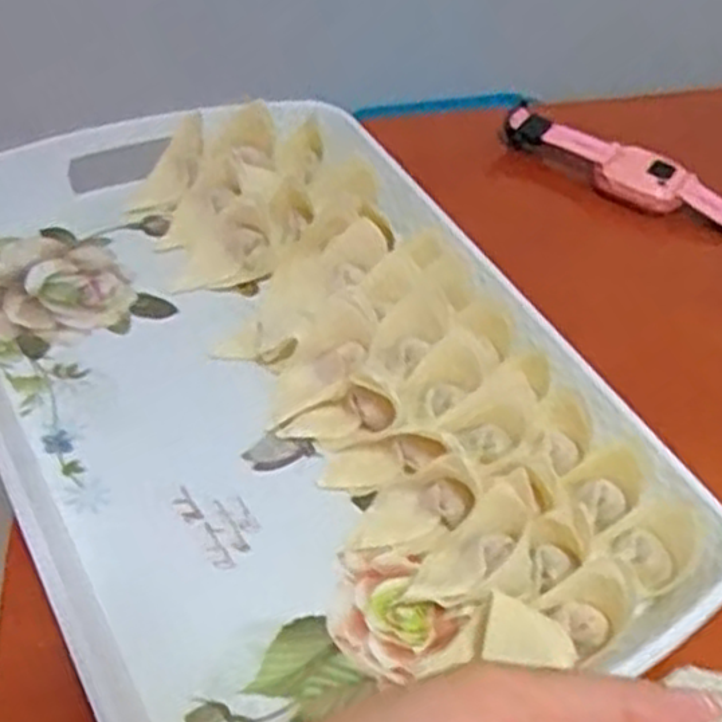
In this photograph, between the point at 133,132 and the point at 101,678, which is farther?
the point at 133,132

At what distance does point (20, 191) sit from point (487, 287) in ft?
0.802

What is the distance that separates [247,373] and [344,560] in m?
0.105

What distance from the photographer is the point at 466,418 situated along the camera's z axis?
0.414 metres

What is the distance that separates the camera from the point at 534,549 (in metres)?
0.373

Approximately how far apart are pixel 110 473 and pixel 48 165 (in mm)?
196

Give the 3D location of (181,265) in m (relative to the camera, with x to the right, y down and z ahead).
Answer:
(-0.091, -0.048, 0.485)

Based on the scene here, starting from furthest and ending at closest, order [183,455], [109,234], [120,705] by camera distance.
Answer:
1. [109,234]
2. [183,455]
3. [120,705]

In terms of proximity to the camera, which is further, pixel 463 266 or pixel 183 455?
pixel 463 266

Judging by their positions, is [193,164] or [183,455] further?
[193,164]

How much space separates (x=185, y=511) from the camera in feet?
1.251

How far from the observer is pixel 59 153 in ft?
1.660

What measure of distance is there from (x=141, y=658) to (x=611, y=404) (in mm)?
218

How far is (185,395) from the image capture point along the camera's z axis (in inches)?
16.70

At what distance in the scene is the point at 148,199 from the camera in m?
0.524

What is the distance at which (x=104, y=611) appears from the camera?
348 millimetres

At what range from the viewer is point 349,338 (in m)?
0.426

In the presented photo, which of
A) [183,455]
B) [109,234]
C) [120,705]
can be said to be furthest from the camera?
[109,234]

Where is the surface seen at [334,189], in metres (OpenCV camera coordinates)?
(-0.015, -0.089, 0.518)

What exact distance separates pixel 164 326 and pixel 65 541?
12.8cm

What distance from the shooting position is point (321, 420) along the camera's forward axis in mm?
420

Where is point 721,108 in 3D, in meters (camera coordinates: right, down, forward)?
(0.230, -0.161, 0.673)

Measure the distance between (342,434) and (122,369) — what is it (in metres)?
0.108
